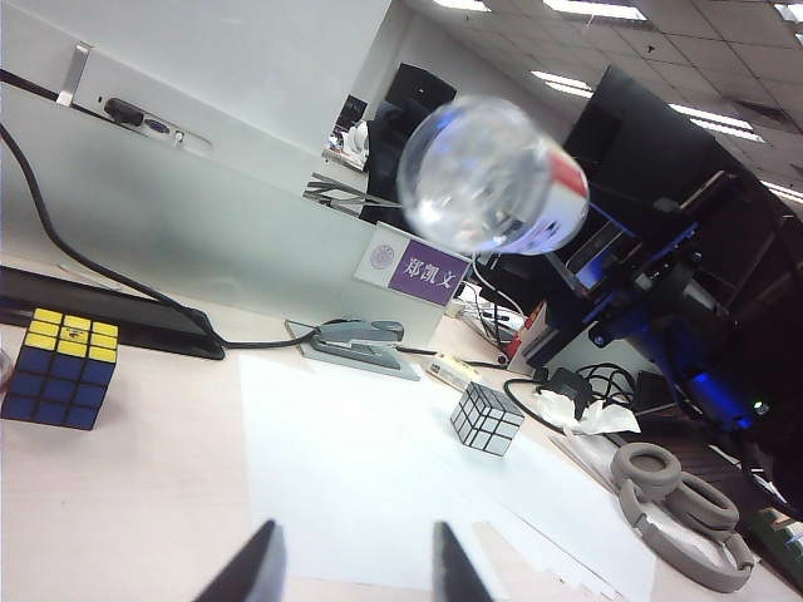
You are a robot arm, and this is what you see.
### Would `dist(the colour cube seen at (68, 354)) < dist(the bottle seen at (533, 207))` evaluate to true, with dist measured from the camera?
no

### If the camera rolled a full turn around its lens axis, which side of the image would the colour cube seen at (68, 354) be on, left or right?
left

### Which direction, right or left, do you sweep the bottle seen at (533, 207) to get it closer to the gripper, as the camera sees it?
left

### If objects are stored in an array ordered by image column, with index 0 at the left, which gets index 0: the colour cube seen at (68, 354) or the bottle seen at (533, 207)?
the colour cube

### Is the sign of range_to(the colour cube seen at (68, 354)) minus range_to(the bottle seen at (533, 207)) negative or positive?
positive

